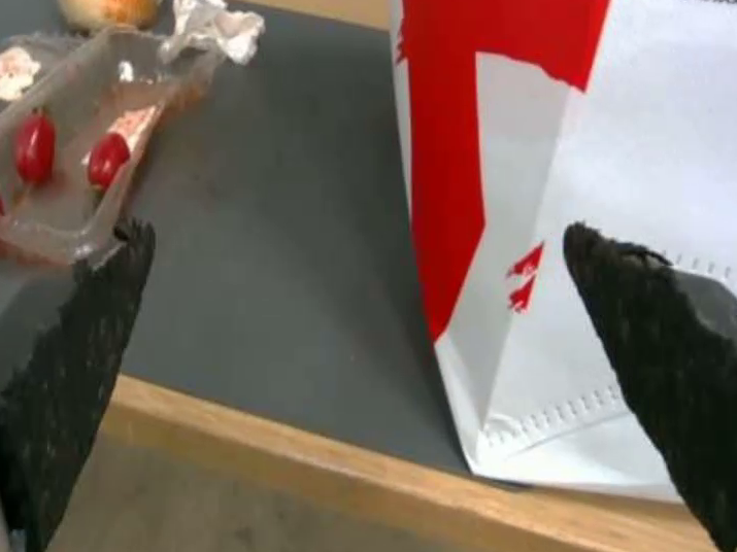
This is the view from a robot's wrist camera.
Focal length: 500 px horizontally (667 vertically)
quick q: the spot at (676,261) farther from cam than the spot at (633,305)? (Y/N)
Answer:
Y
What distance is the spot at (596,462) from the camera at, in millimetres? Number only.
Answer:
218
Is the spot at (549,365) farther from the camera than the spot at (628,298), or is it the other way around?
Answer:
spot at (549,365)
